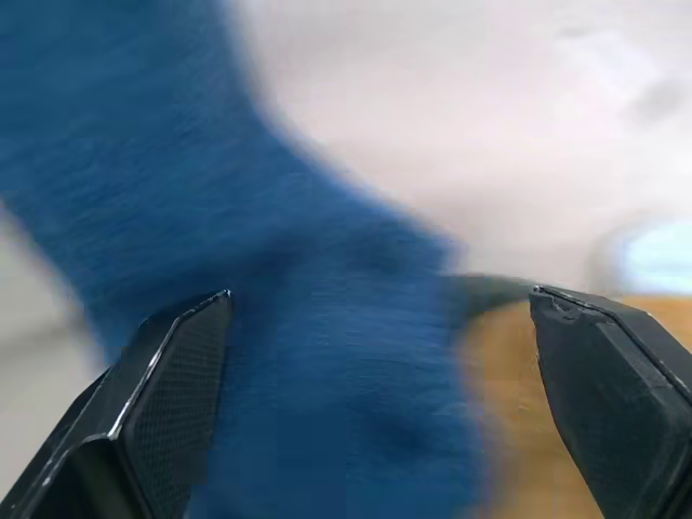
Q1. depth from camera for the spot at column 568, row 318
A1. Its depth is about 83 millimetres.

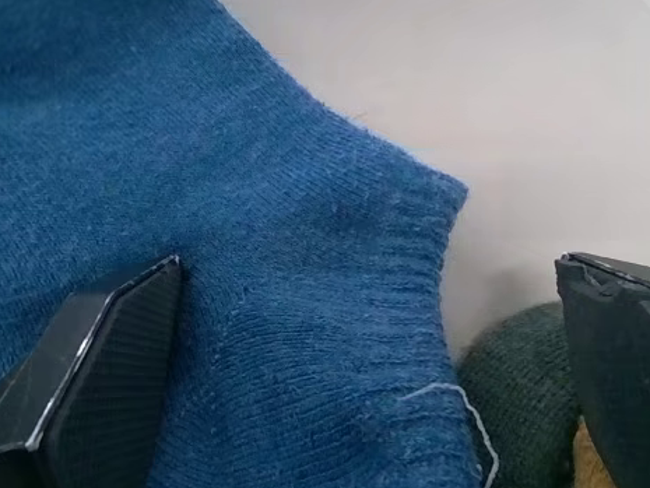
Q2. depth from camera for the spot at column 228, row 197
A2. Its depth is about 105 millimetres.

